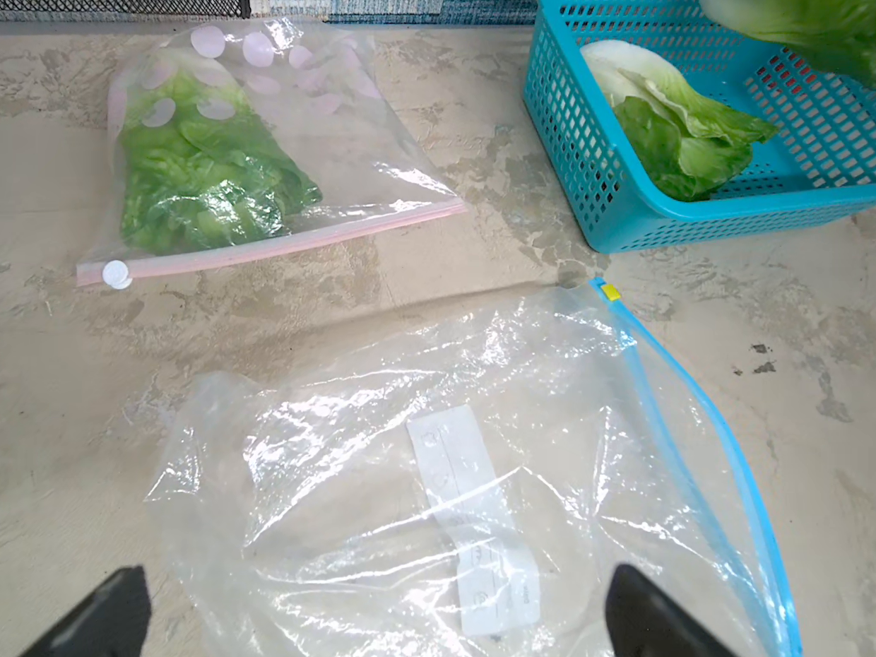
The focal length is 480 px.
[request] Once the photo is flipped top to bottom, which side of the frame holds the green cabbage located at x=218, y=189, right or left?
[reply] left
[request] Pulling the pink-zip bag located at x=265, y=150 to centre it in the picture: is the leading edge its right or left side?
[reply] right
